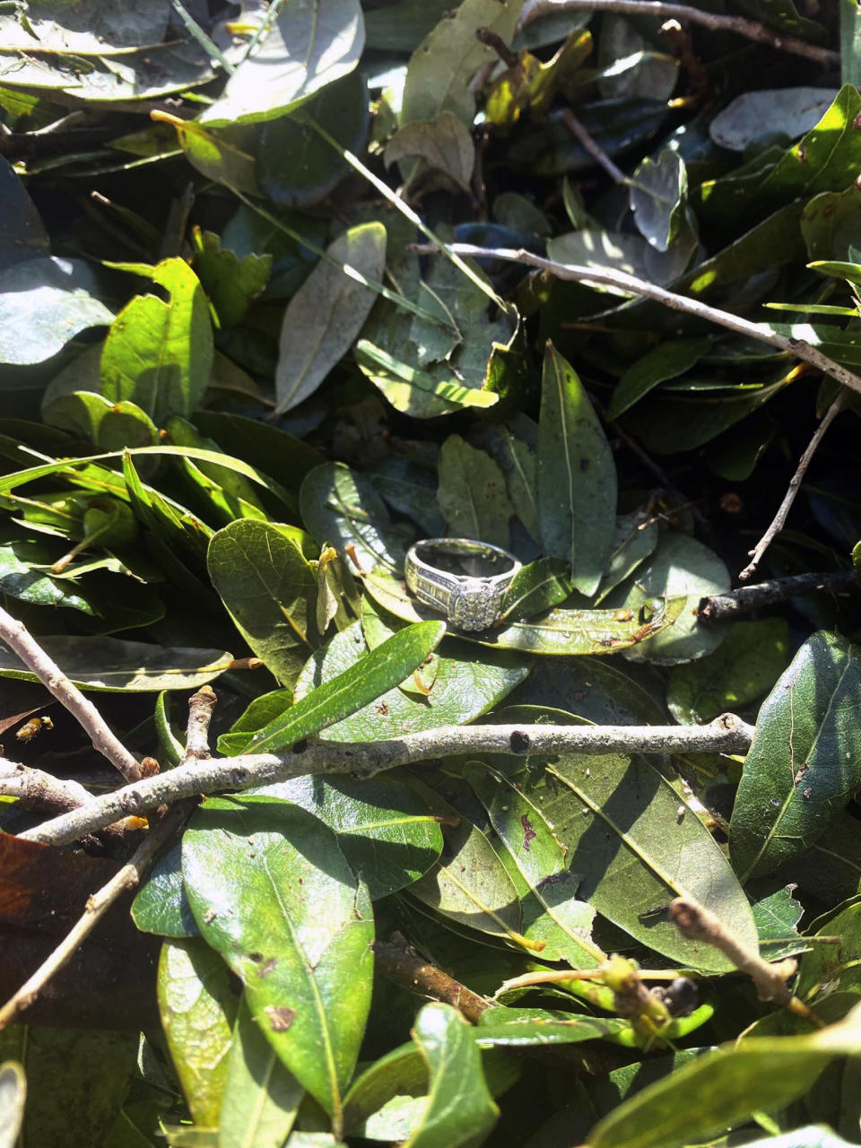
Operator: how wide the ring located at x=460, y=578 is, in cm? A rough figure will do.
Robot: My estimate is 2 cm.
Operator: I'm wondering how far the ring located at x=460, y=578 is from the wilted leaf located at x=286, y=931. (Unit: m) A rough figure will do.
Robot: ~0.08 m
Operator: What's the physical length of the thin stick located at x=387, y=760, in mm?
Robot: 132 mm end to end.
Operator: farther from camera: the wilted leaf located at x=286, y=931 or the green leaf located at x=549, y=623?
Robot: The green leaf sits farther back.
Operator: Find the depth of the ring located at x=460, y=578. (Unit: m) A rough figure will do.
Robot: 0.23 m or so.
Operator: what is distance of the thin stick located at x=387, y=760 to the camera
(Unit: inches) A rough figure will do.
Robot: Its depth is about 8 in.
